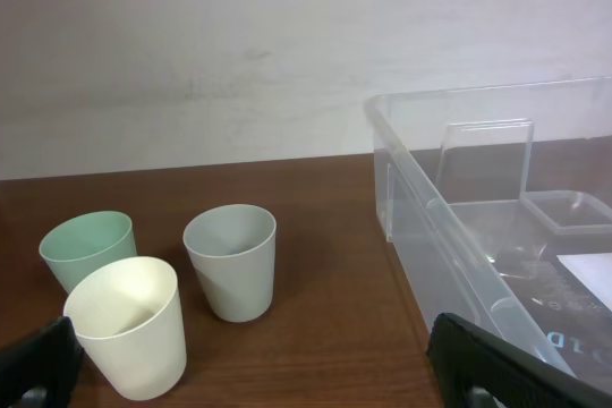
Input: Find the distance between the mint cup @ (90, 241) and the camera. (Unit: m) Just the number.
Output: 0.356
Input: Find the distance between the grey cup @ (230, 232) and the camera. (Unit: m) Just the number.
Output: 0.345
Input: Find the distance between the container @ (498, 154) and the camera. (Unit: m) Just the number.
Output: 0.415
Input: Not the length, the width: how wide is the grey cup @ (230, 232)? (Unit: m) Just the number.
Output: 0.064
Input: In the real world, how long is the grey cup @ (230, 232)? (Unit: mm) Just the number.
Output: 102
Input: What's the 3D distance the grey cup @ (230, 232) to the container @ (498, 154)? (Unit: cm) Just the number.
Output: 31.8
